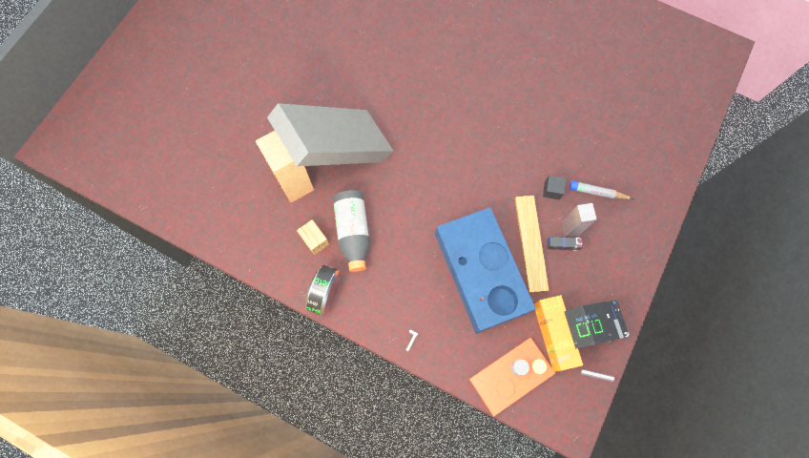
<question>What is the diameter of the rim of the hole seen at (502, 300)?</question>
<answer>5.3 cm</answer>
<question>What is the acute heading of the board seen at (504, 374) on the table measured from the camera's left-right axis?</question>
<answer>33°</answer>
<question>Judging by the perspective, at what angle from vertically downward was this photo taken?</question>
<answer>17°</answer>
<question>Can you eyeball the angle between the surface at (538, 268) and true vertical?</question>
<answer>90°</answer>
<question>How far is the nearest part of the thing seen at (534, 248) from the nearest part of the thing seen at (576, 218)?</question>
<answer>4.6 cm</answer>
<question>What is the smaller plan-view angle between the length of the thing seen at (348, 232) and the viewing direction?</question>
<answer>11°</answer>
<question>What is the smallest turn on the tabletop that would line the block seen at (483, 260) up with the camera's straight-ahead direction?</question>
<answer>23°</answer>
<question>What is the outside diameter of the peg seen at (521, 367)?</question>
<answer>2.6 cm</answer>
